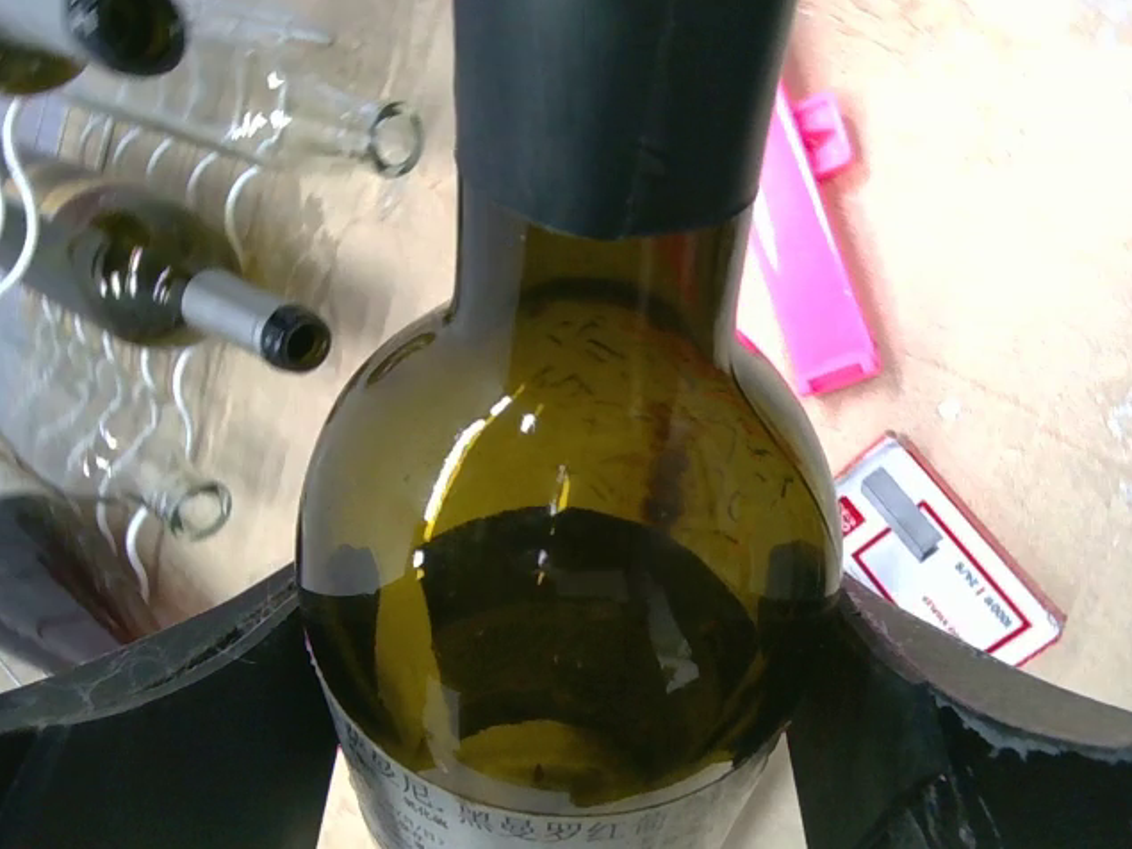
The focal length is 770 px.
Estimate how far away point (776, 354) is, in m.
0.257
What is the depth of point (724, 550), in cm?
8.5
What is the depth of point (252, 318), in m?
0.315
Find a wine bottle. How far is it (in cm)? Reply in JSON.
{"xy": [569, 537], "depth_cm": 8.1}
